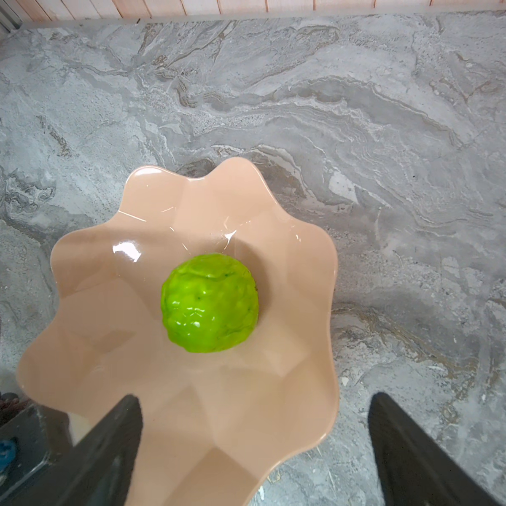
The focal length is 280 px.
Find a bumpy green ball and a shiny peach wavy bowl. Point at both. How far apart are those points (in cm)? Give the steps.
Bumpy green ball: at (208, 302), depth ≈ 18.8 cm
Shiny peach wavy bowl: at (242, 406), depth ≈ 21.5 cm
Difference across the image ≈ 8.1 cm
Depth difference = 21.5 − 18.8 = 2.7 cm
Distance = √(difference across the image² + depth difference²) = √(8.1² + 2.7²) = 8.5 cm
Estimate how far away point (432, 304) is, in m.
0.223
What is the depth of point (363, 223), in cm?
25.7
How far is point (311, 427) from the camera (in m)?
0.166
